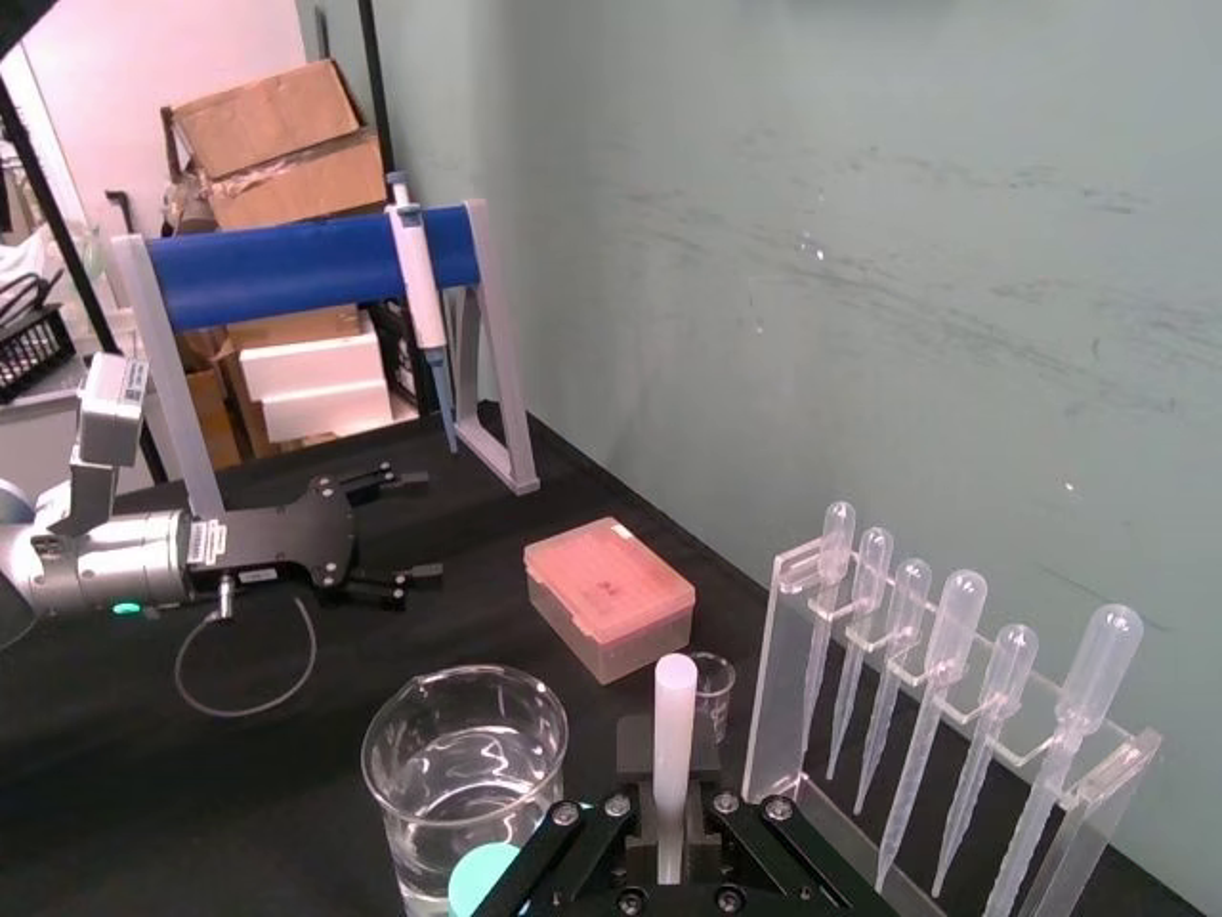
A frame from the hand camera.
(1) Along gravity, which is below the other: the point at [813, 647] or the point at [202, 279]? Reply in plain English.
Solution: The one that's lower is the point at [813, 647].
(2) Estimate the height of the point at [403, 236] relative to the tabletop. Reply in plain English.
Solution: Relative to the tabletop, the height of the point at [403, 236] is 258 millimeters.
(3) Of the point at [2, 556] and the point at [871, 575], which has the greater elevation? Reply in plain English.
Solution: The one that's higher is the point at [871, 575].
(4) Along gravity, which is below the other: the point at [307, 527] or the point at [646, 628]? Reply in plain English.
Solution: Of the point at [307, 527] and the point at [646, 628], the point at [646, 628] is lower.
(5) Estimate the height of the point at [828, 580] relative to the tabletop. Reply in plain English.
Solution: The point at [828, 580] is 180 millimeters above the tabletop.
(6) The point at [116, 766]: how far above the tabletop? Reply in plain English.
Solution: Relative to the tabletop, the height of the point at [116, 766] is 0 millimeters.
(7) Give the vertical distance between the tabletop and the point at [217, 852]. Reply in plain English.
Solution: The point at [217, 852] is 0 millimeters above the tabletop.
